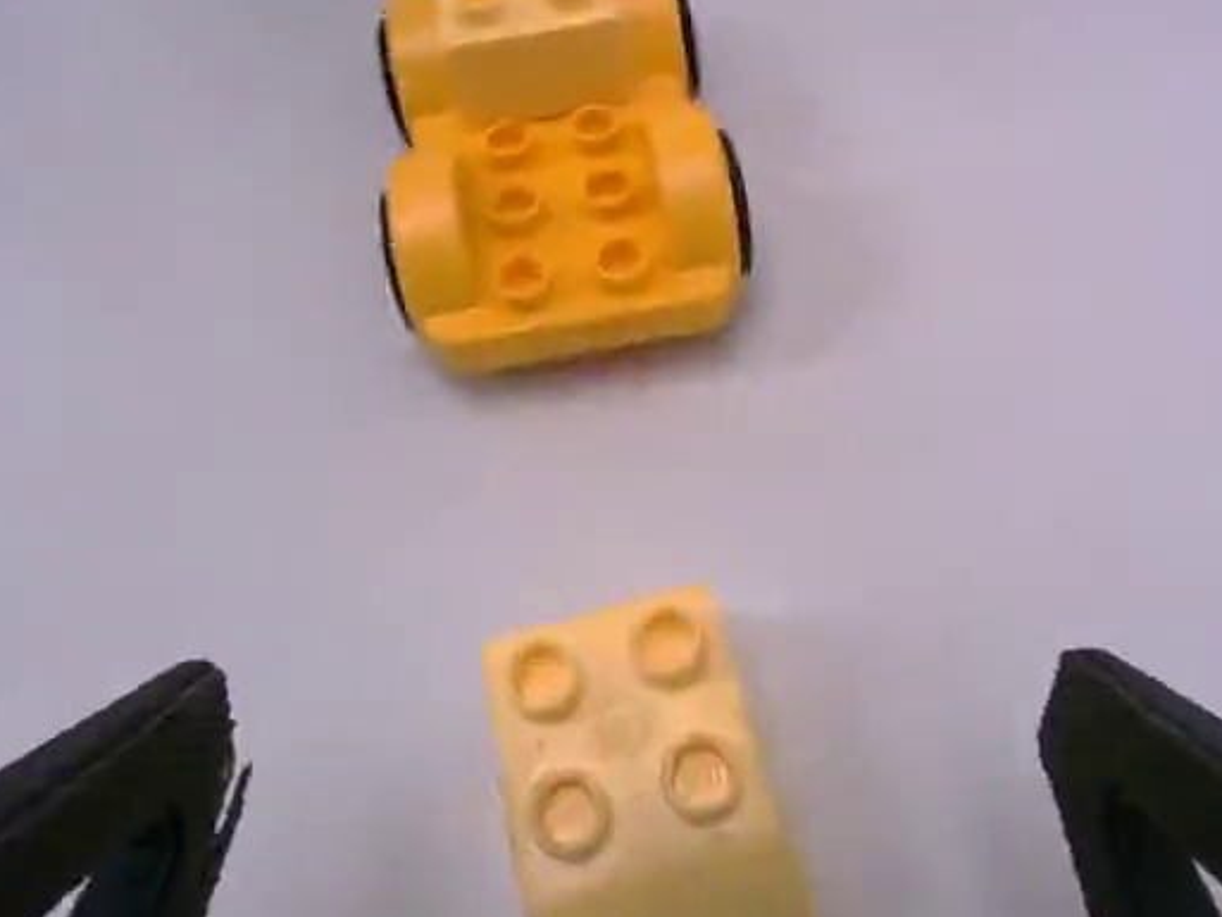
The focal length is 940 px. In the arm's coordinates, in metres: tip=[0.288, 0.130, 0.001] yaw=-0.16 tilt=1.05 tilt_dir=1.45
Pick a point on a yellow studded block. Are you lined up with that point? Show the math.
Yellow studded block: pixel (641, 808)
Going straight down, the gripper lands at: (654, 753)
Error right in the image ≈ -0.001 m
Error up in the image ≈ -0.006 m
Image right, in the arm's axes = (cos(yaw), sin(yaw)) = (cos(-0.16), sin(-0.16)) = (0.987, -0.159)
Image up, in the arm's axes = (-sin(yaw), cos(yaw)) = (0.159, 0.987)
Move = error right * image right + error up * image up = -0.001 * (0.987, -0.159) + (-0.006) * (0.159, 0.987) = (-0.002, -0.006) m
Goal = tip + move = (0.288, 0.130) + (-0.002, -0.006) = (0.286, 0.124) m
Length of the move = sqrt((-0.002)^2 + (-0.006)^2) = 0.006 m
Lined up (within 0.02 m)? 0.006 < 0.02, so yes
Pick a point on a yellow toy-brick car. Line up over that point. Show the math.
Yellow toy-brick car: pixel (563, 203)
Going straight down, the gripper lands at: (654, 753)
Error right in the image ≈ -0.014 m
Error up in the image ≈ 0.090 m
Image right, in the arm's axes = (cos(yaw), sin(yaw)) = (cos(-0.16), sin(-0.16)) = (0.987, -0.159)
Image up, in the arm's axes = (-sin(yaw), cos(yaw)) = (0.159, 0.987)
Move = error right * image right + error up * image up = -0.014 * (0.987, -0.159) + 0.090 * (0.159, 0.987) = (0.000, 0.091) m
Goal = tip + move = (0.288, 0.130) + (0.000, 0.091) = (0.288, 0.221) m
Length of the move = sqrt(0.000^2 + 0.091^2) = 0.091 m
Lined up to begin with (within 0.02 m)? 0.091 >= 0.02, so no
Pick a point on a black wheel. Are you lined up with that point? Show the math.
Black wheel: pixel (737, 177)
Going straight down, the gripper lands at: (654, 753)
Error right in the image ≈ 0.016 m
Error up in the image ≈ 0.095 m
Image right, in the arm's axes = (cos(yaw), sin(yaw)) = (cos(-0.16), sin(-0.16)) = (0.987, -0.159)
Image up, in the arm's axes = (-sin(yaw), cos(yaw)) = (0.159, 0.987)
Move = error right * image right + error up * image up = 0.016 * (0.987, -0.159) + 0.095 * (0.159, 0.987) = (0.031, 0.091) m
Goal = tip + move = (0.288, 0.130) + (0.031, 0.091) = (0.319, 0.221) m
Length of the move = sqrt(0.031^2 + 0.091^2) = 0.096 m
Lined up (within 0.02 m)? 0.096 >= 0.02, so no
